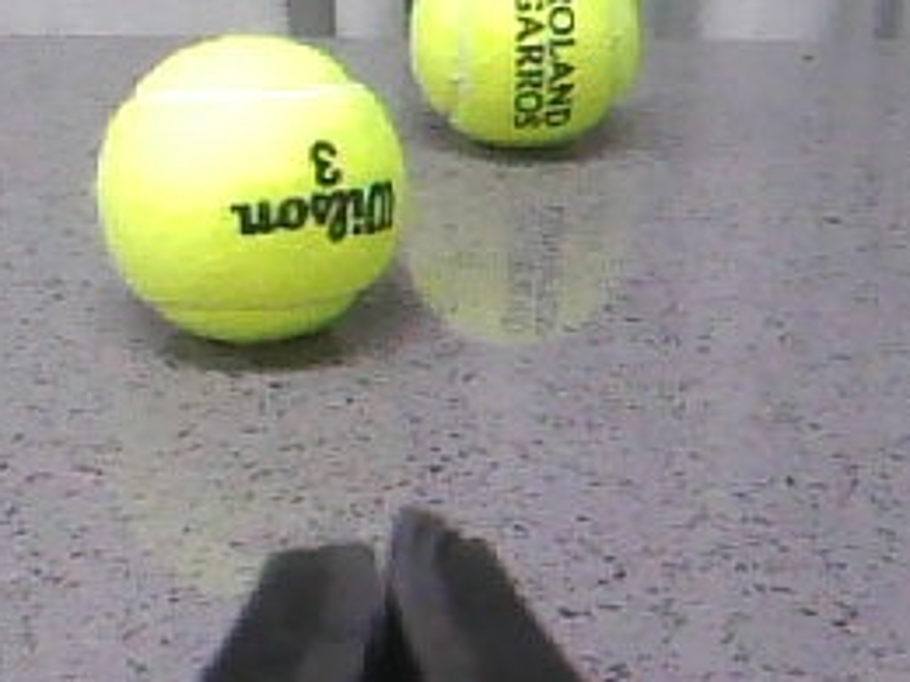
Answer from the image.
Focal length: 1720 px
[INFO] object width the Wilson ball: 2.5 inches
[INFO] lens-to-Wilson ball distance: 13.5 inches
